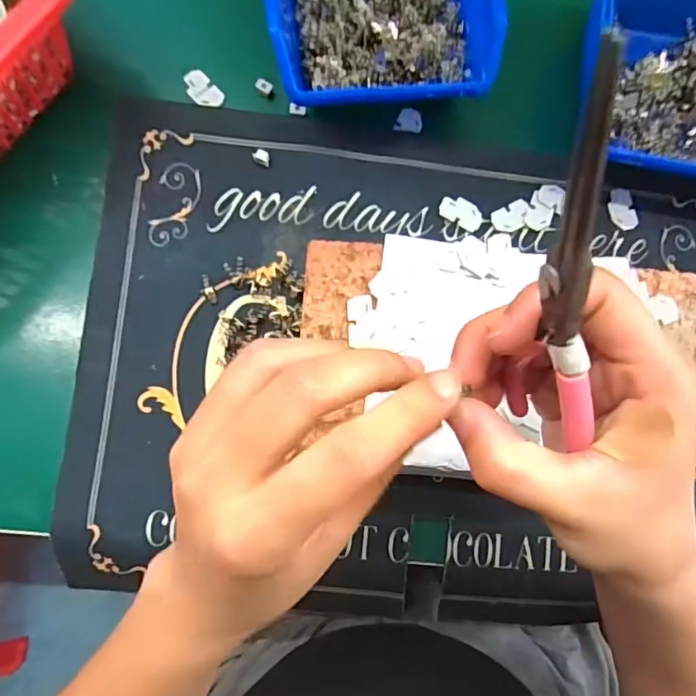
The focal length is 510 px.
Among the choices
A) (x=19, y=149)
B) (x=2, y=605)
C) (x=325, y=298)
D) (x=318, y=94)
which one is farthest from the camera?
(x=2, y=605)

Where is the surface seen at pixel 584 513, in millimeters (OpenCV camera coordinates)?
(74, 51, 148)

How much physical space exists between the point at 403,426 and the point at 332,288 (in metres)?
0.135

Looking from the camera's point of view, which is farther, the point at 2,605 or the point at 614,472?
the point at 2,605

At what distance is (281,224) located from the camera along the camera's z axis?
0.322 metres

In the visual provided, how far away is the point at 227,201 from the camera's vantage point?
12.79 inches

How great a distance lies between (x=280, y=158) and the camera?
0.328m

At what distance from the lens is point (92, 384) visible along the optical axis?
0.302 m

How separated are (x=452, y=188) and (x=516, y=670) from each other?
321 mm

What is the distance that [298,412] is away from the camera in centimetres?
14.4

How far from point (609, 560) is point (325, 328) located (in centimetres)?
16.3

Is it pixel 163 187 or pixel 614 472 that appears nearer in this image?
pixel 614 472

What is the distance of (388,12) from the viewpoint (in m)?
0.334

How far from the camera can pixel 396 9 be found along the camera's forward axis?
0.335 m

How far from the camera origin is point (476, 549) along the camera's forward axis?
274 mm

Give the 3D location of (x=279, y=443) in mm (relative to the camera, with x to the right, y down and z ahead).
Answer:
(-19, 28, 145)

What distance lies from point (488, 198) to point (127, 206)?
0.213 m

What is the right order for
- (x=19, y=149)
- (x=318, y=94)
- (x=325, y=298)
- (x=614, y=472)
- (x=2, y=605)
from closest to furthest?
(x=614, y=472), (x=325, y=298), (x=318, y=94), (x=19, y=149), (x=2, y=605)

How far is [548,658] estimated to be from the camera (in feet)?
1.137

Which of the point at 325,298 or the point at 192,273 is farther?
the point at 192,273

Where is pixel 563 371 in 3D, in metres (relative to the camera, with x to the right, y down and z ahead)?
(0.064, 0.007, 0.146)

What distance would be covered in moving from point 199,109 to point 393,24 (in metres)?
0.126

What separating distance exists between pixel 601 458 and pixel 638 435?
0.013m
